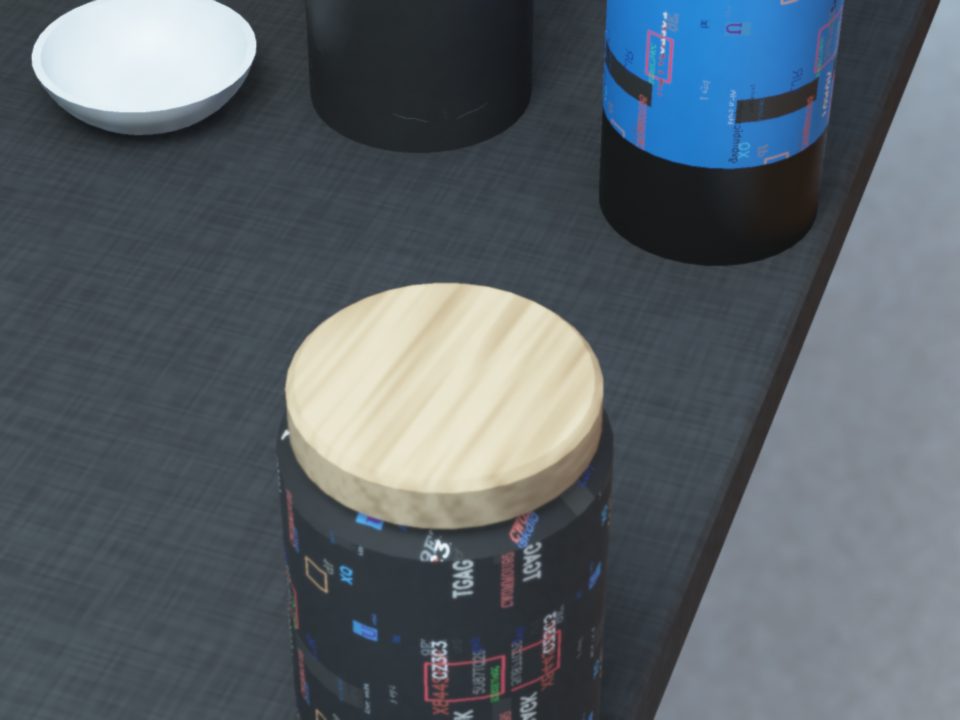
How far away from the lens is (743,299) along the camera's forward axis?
0.732 metres

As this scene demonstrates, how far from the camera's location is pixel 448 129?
791 millimetres

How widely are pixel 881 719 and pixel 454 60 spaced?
81.3 cm

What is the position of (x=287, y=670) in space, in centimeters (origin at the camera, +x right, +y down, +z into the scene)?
(-5.3, 8.5, 60.9)

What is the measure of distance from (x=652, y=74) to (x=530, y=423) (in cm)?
23.3

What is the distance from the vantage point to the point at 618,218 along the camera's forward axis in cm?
75.6

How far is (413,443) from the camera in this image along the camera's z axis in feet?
1.636

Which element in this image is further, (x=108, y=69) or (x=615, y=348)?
(x=108, y=69)

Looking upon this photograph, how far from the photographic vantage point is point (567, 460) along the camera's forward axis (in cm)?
50.1

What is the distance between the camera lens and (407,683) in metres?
0.527

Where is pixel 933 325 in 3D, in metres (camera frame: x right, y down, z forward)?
(0.360, -0.027, 1.770)

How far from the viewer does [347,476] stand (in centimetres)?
49.5

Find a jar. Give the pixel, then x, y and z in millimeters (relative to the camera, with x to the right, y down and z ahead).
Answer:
(446, 510), at (-7, 33, 493)

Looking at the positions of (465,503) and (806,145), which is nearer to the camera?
(465,503)

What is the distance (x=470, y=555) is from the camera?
0.499 m

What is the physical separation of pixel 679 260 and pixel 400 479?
10.89 inches

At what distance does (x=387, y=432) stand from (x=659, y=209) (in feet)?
0.847

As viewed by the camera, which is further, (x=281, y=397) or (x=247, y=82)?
(x=247, y=82)
